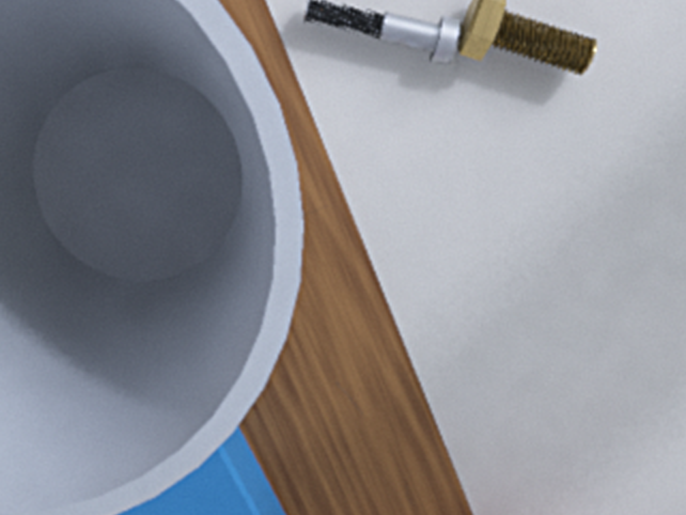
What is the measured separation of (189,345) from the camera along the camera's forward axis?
0.419 feet

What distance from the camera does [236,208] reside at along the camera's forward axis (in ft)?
0.582

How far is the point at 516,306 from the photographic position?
0.189 m

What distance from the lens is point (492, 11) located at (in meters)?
0.166

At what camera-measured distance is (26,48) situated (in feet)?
0.457

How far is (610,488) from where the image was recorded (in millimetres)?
197

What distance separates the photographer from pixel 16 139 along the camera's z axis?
0.164m

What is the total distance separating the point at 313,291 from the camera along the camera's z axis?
0.609 ft
